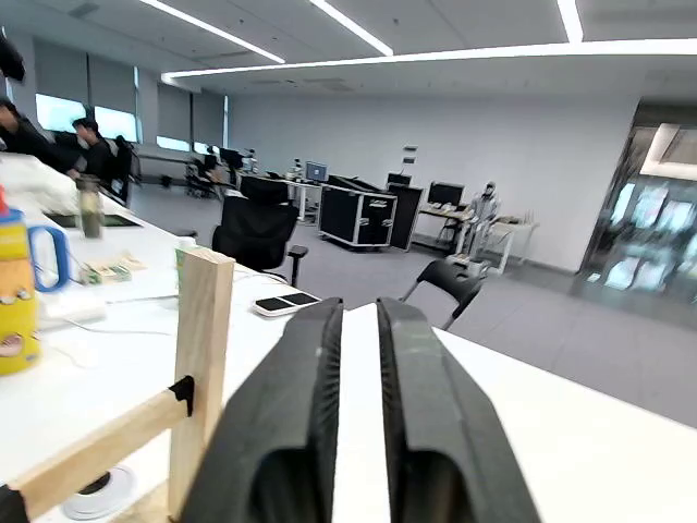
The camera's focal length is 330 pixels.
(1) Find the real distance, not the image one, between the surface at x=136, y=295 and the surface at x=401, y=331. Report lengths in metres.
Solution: 0.662 m.
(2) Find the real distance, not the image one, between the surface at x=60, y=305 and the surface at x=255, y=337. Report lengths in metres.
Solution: 0.306 m.
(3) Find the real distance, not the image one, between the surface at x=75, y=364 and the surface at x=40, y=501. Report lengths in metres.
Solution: 0.341 m.
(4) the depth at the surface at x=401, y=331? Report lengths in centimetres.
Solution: 7.5 cm.
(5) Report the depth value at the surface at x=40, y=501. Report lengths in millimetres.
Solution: 143 mm.
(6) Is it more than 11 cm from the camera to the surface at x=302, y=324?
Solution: No.
